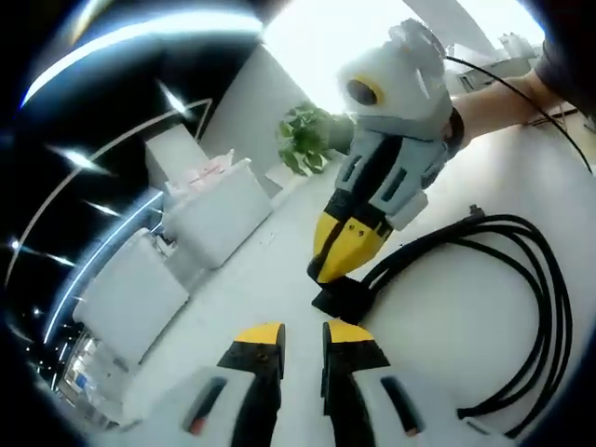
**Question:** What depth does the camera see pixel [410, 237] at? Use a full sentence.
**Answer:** Pixel [410, 237] is at a depth of 6.9 inches.

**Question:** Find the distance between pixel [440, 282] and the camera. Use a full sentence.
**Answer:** The distance from the camera to pixel [440, 282] is 4.4 inches.

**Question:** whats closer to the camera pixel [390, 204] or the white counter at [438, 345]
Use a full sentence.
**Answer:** Comparing pixel [390, 204] and the white counter at [438, 345], the smaller distance from the camera belongs to the white counter at [438, 345].

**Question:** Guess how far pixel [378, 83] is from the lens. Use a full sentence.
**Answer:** The camera depth at pixel [378, 83] is 3.3 inches.

